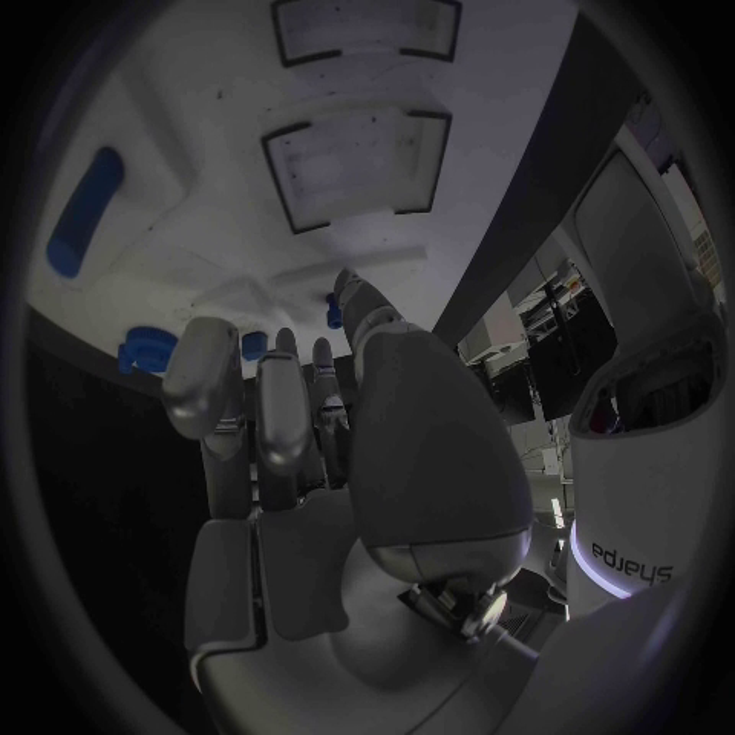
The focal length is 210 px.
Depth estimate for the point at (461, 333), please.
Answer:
About 32.3 centimeters
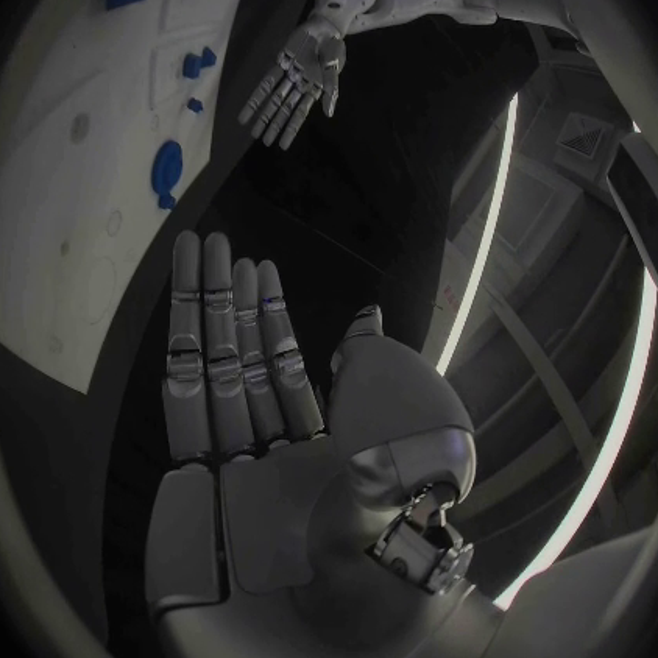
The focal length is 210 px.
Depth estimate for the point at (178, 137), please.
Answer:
About 20.5 centimeters
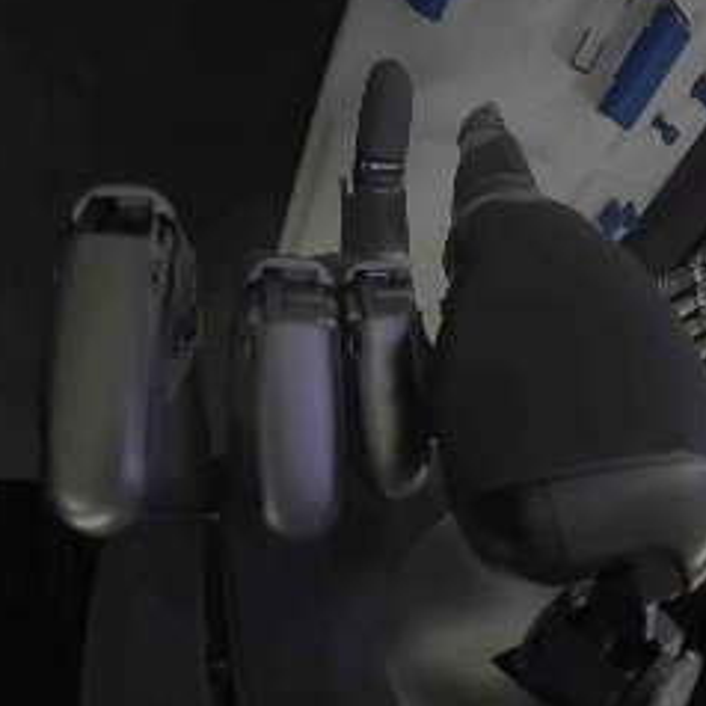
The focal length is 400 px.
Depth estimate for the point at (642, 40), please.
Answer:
About 14.0 centimeters
